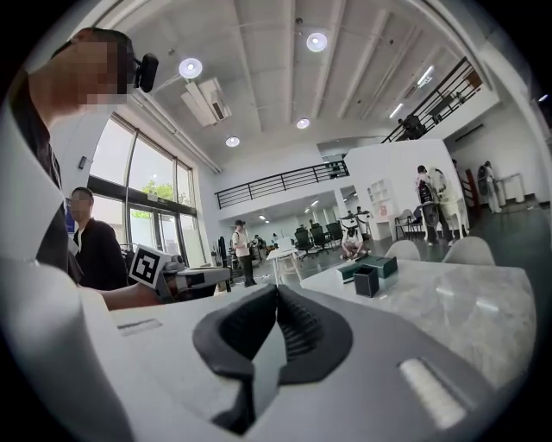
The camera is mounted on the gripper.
<question>How far apart, point to point, are the point at <366, 280> and the surface at <329, 254>, in metres?</question>
<answer>4.15 m</answer>
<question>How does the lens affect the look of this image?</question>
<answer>The wide fisheye lens bends straight lines and leaves the corners dark.</answer>
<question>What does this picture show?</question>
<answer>A fisheye view past a dark gripper shows a bright, high-ceilinged room with a marble-patterned table, people, chairs and large windows.</answer>
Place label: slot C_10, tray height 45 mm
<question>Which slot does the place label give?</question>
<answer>The label gives slot C_10.</answer>
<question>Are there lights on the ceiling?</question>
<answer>Yes, there are.</answer>
<question>camera to the point at <366, 280> distance pls
In metres, please.</question>
<answer>0.50 m</answer>
